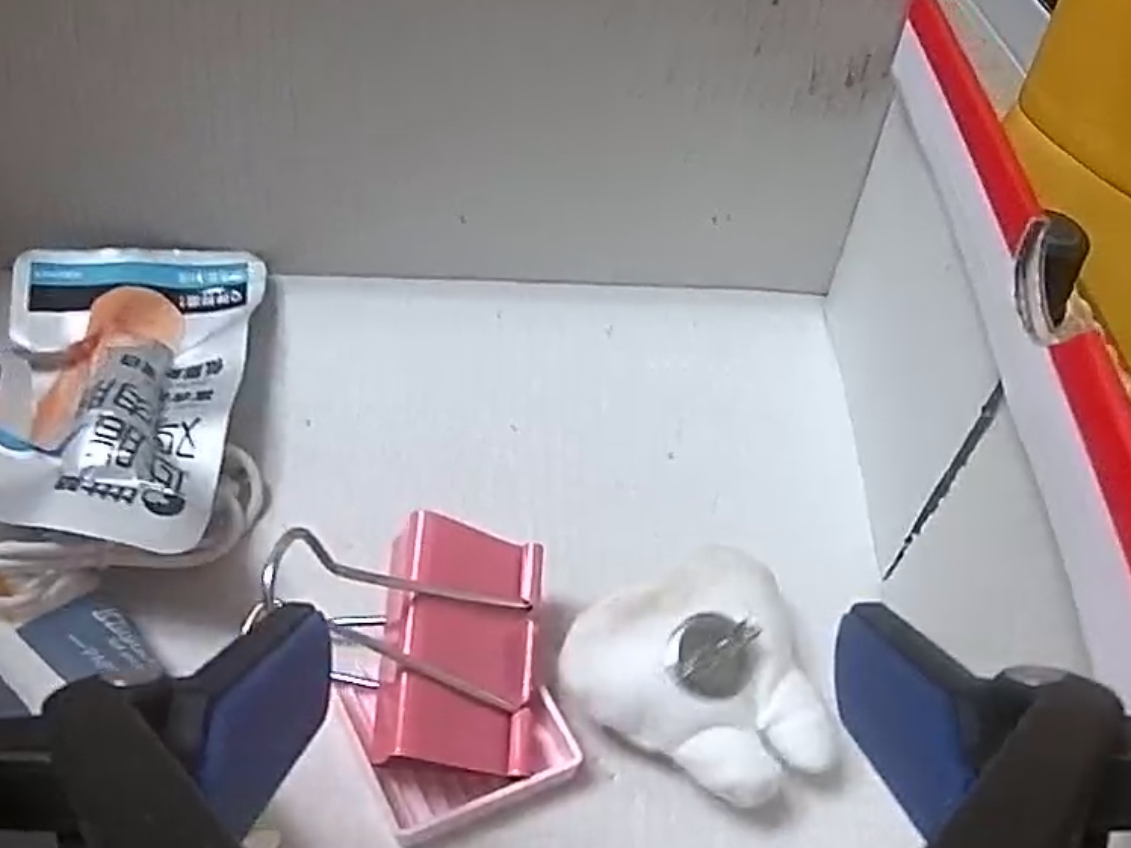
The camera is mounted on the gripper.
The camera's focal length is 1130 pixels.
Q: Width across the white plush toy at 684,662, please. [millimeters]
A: About 42 mm.
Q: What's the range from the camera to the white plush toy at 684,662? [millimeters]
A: About 225 mm.
